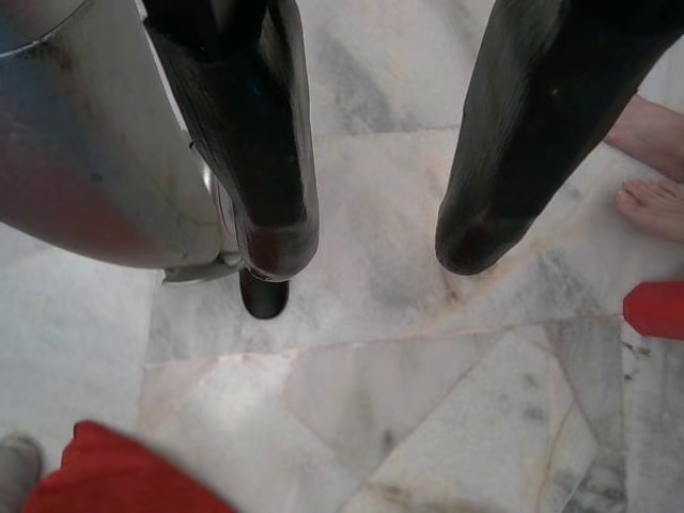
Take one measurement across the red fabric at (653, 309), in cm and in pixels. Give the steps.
Real span ~ 7.9 cm
Edge pixels: (653, 283), (653, 336)
Span in the image = 336 - 283 = 53 px
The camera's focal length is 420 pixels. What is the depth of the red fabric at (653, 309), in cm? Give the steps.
Depth = focal length * real span / span in the image = 420 * 7.9 / 53 = 62.6 cm
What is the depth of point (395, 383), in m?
0.615
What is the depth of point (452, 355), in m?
0.624
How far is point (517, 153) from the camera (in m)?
0.062
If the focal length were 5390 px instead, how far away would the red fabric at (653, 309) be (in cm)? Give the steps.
Depth = focal length * real span / span in the image = 5390 * 7.9 / 53 = 803.4 cm
